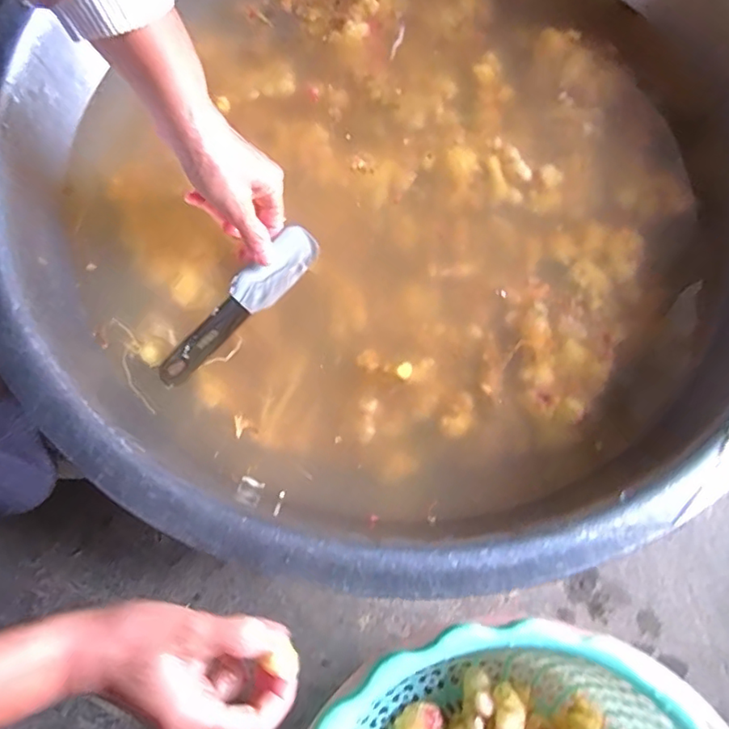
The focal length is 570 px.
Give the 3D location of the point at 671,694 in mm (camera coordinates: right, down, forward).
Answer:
(198, 213, 366)

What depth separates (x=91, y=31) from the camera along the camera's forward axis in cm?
32.7

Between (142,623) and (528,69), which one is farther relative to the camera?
(528,69)

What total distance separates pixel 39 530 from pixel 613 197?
60.4 cm

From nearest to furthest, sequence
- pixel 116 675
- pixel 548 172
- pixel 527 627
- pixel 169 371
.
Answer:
pixel 116 675 < pixel 527 627 < pixel 169 371 < pixel 548 172

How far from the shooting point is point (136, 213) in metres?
0.507

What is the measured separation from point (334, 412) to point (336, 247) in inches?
6.19

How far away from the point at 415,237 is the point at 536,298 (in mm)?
121

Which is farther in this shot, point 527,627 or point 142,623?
point 527,627

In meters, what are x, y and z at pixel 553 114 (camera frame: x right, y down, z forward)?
(0.173, -0.229, 0.519)

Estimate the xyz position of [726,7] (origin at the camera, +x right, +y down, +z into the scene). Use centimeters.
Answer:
(30.8, -30.3, 48.2)

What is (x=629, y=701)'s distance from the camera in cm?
40.0

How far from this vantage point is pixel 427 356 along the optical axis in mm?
483

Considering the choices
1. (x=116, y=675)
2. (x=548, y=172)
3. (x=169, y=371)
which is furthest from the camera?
(x=548, y=172)

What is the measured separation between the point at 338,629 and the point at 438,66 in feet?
1.729

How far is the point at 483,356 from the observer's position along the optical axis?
18.51 inches

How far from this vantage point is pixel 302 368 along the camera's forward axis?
1.567ft

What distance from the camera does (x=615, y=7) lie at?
1.795 ft

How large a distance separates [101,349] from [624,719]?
0.493m

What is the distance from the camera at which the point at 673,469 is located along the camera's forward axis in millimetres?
354

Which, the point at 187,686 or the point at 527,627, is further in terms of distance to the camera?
the point at 527,627

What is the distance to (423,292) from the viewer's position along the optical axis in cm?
50.3

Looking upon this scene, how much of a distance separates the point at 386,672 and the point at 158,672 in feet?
0.470
